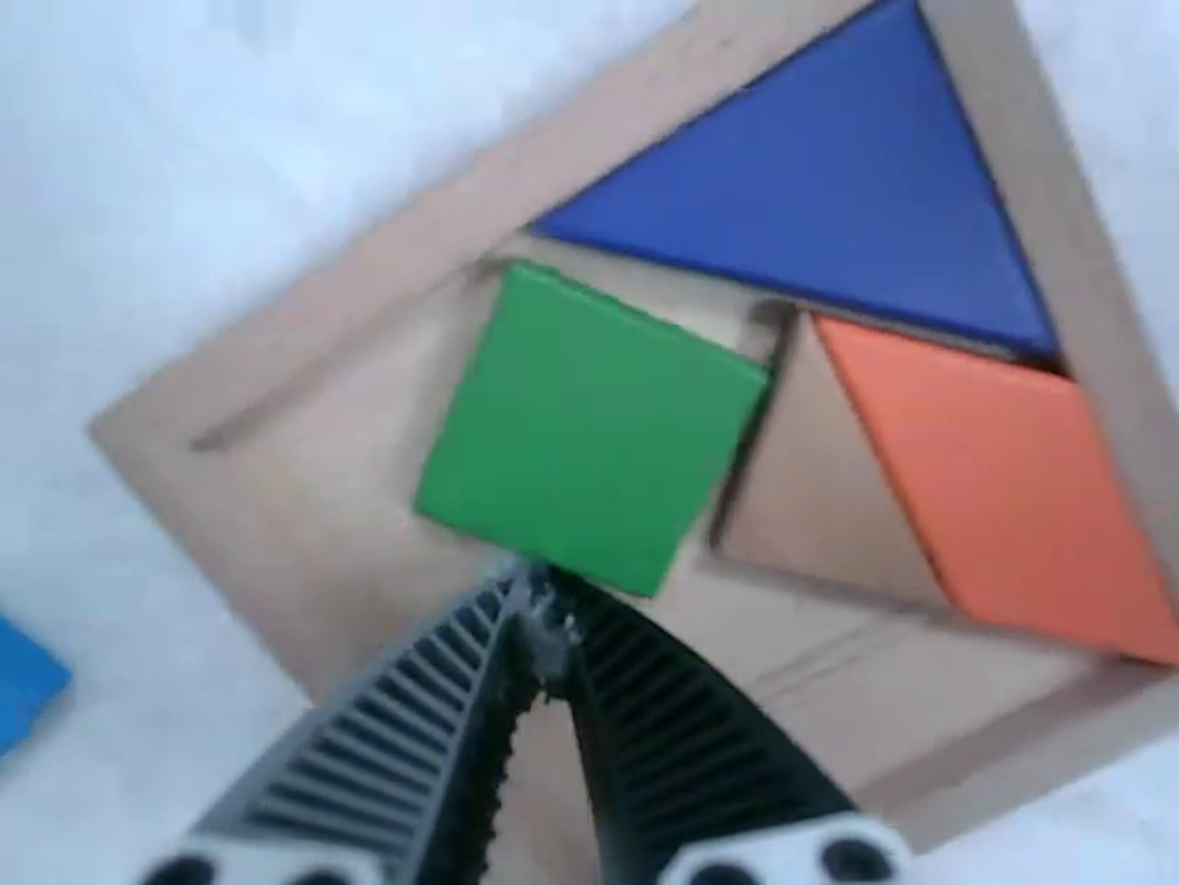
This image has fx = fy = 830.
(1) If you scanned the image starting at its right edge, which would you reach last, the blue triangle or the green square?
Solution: the green square
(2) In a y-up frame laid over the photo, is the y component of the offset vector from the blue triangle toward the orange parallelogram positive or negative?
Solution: negative
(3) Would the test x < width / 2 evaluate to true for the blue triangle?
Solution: no
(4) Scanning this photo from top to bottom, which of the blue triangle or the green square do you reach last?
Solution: the green square
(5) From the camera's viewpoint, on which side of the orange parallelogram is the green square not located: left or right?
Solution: right
